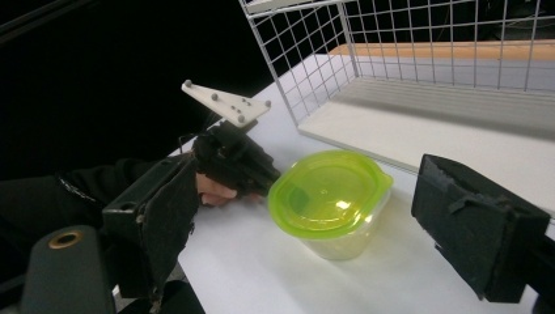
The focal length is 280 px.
**Question:** What's the distance from my viewpoint to the point at [196, 292]?
**Answer:** approx. 0.304 m

**Question:** Pick the farther one: the point at [515, 127] or the point at [433, 258].
**Answer:** the point at [515, 127]

**Question:** Would the point at [85, 66] be farther from the viewpoint than the point at [219, 253]? Answer yes or no.
**Answer:** yes

**Question:** How much distance separates the camera from the point at [420, 147]?
**Answer:** approx. 0.315 m

**Question:** how far is it the point at [433, 258] to the point at [515, 127]
**Answer:** approx. 0.165 m

**Question:** Quick one: depth of the point at [203, 148]?
**Answer:** approx. 0.302 m

